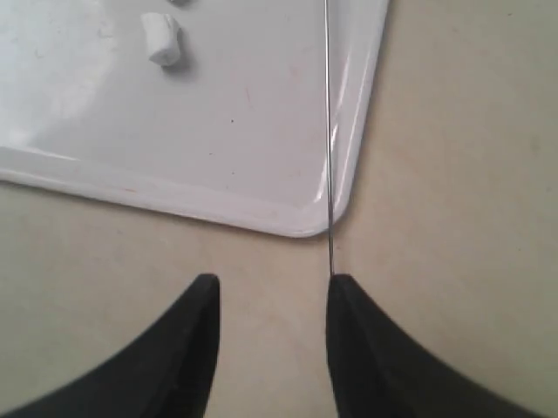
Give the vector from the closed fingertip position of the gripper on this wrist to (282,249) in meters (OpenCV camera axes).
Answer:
(0.004, 0.003, 0.135)

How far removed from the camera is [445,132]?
0.276m

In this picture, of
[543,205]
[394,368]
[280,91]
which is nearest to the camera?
[394,368]

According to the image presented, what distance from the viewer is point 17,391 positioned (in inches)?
9.02

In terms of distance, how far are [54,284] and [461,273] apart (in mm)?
240

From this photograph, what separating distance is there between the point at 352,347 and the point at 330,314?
0.85 inches

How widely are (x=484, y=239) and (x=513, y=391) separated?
0.097 metres

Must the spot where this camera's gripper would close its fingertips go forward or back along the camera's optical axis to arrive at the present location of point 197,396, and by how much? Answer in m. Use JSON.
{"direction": "back", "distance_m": 0.030}

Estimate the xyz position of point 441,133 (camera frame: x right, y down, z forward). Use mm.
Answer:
(105, -37, 275)

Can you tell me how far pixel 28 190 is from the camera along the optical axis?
23.7 centimetres

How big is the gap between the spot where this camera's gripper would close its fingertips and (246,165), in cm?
14.3

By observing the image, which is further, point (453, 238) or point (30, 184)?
point (453, 238)

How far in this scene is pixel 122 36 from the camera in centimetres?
24.6

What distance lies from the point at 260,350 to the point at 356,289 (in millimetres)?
161

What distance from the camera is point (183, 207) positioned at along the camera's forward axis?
244mm

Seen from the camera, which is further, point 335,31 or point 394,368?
point 335,31

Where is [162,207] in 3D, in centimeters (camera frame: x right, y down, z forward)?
(-6.4, 0.9, 24.0)

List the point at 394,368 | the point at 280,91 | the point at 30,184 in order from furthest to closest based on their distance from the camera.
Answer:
the point at 280,91
the point at 30,184
the point at 394,368

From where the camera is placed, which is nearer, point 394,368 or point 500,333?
point 394,368

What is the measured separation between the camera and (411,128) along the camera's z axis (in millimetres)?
272

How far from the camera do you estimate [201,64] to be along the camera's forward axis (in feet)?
0.827

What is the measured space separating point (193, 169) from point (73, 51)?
92mm

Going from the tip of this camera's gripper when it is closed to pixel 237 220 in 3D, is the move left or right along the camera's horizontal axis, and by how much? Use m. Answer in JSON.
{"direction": "left", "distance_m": 0.023}

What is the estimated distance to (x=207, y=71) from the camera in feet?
0.828

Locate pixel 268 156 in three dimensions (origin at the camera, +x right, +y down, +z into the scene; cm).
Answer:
(-0.5, -2.1, 25.6)

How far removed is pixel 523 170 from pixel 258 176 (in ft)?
0.571

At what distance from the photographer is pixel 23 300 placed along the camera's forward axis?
23.3 cm
